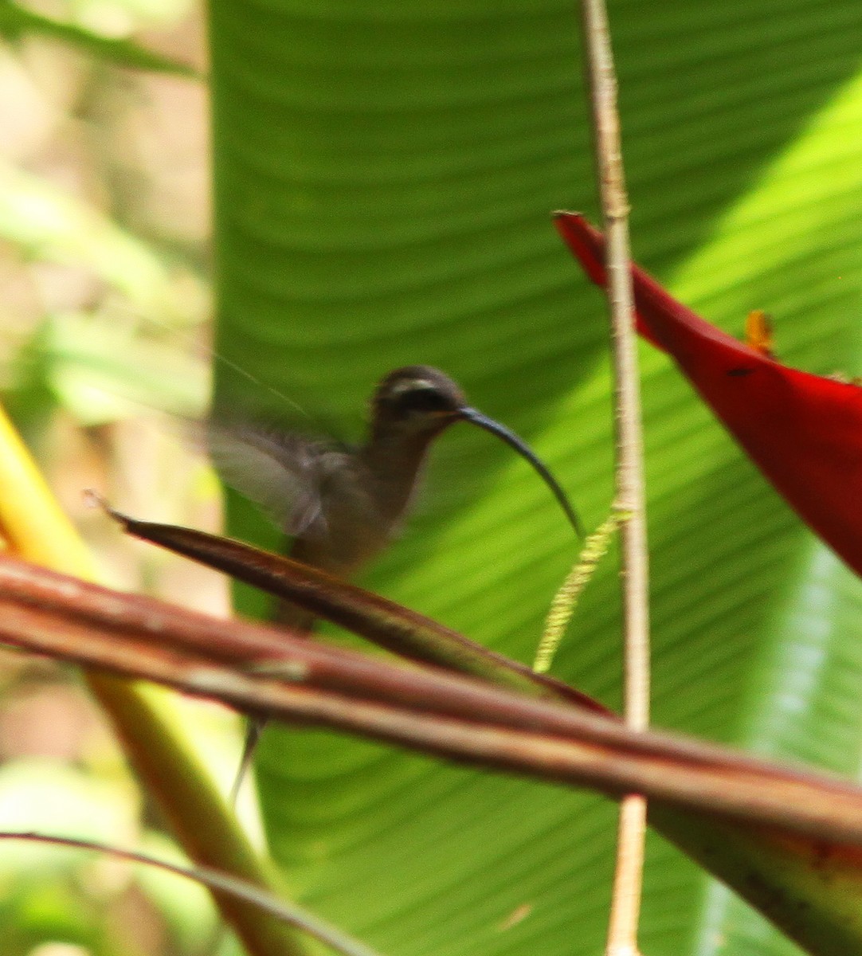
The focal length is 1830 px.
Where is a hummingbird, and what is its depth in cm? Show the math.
Position in the image: (350, 479)
Edges: (233, 789), (461, 392)
Span in pixels = sqrt((461 - 233)^2 + (789 - 392)^2) = 458 px
Actual span ≈ 10.8 cm
Depth = focal length * actual span / span in pixels = 1830 * 10.8 / 458 = 43.2 cm
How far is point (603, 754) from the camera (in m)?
0.201
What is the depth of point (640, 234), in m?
0.421
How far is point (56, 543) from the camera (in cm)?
34.6
